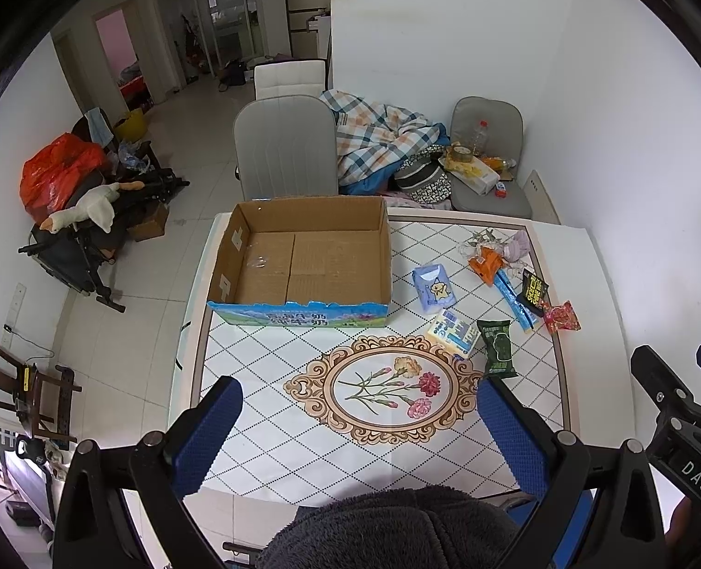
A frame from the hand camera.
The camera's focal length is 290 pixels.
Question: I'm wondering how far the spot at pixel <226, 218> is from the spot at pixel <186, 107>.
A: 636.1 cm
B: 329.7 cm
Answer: B

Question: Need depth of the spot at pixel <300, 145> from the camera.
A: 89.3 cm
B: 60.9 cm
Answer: A

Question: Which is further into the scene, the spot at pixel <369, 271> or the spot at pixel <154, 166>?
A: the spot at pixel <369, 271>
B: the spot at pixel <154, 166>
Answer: B

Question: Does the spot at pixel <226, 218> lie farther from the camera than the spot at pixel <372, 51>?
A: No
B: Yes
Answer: A

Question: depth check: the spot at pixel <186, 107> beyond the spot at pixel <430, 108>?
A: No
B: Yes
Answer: B

